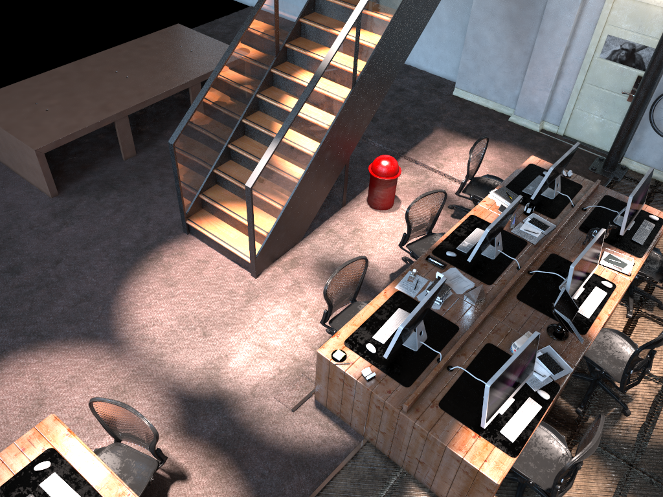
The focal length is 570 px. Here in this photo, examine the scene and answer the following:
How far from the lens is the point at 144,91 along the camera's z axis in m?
7.94

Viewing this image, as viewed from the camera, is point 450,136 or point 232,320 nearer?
point 232,320

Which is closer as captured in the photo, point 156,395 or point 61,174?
point 156,395

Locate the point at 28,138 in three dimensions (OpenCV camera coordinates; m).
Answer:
(-3.68, -1.34, 6.97)

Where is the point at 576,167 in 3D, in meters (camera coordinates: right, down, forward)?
(3.59, -1.19, 8.40)

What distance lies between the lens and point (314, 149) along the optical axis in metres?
6.26

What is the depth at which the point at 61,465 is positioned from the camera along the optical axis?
13.3 ft

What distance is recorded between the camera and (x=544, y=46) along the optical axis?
8362 millimetres

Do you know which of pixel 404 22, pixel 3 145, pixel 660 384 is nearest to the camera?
pixel 660 384

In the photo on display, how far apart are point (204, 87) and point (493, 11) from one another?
4980mm

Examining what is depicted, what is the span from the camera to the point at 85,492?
3908 millimetres

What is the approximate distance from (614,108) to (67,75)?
7872 millimetres

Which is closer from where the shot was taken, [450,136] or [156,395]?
[156,395]

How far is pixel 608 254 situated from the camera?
5.92 m

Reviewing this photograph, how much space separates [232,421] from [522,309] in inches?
112

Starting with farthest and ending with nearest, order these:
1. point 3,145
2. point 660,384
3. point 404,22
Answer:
point 3,145, point 404,22, point 660,384

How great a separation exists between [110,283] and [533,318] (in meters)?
4.41

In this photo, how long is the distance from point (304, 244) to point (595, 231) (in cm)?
320

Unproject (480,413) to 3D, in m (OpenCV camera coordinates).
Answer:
(1.17, 1.29, 4.51)

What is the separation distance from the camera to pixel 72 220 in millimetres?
7027

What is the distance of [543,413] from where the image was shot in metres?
4.53

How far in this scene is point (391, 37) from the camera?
644cm

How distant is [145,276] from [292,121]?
95.7 inches
